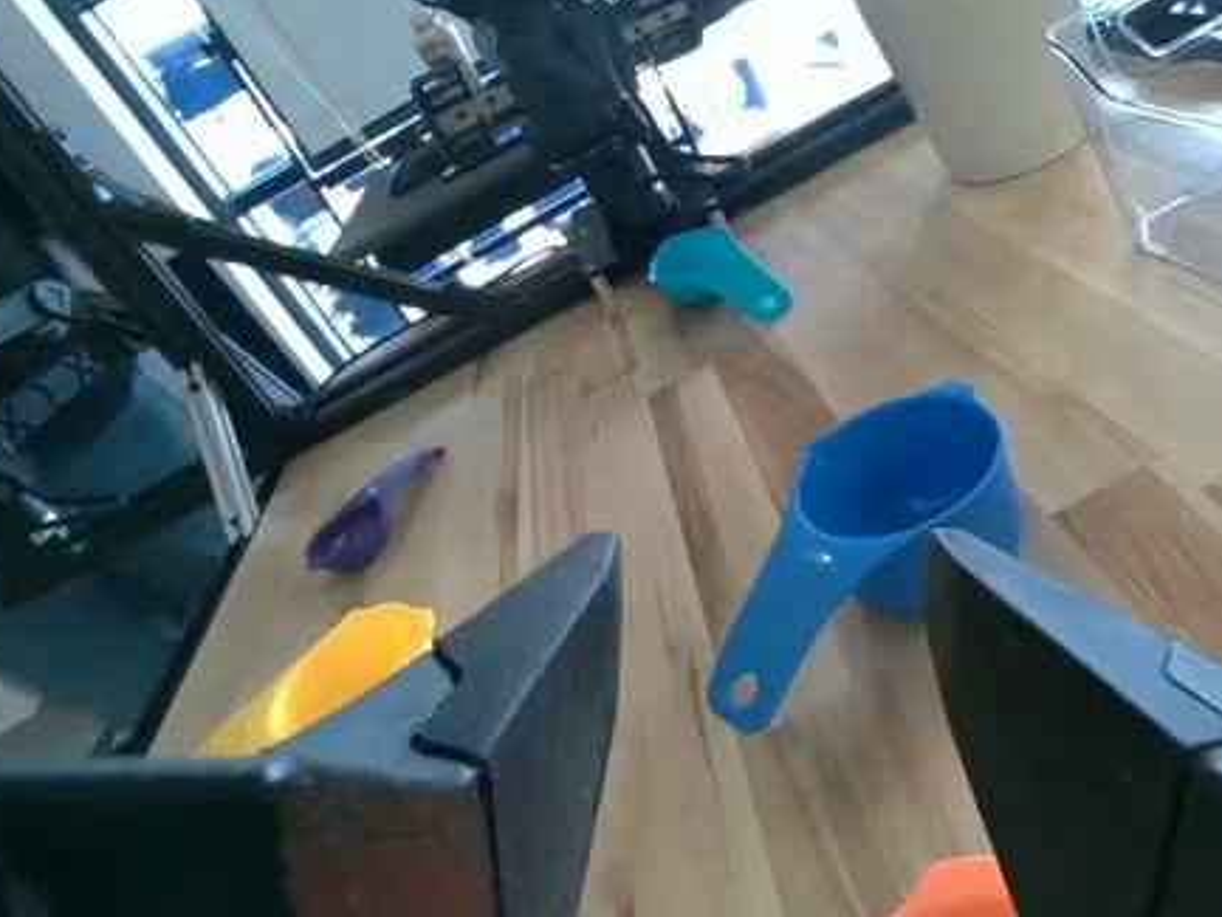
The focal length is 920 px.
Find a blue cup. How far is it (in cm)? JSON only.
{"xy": [901, 478], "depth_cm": 35.0}
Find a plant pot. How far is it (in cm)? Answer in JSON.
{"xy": [958, 9], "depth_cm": 50.1}
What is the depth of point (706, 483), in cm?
44.9
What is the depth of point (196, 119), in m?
3.454
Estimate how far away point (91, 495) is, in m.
0.832
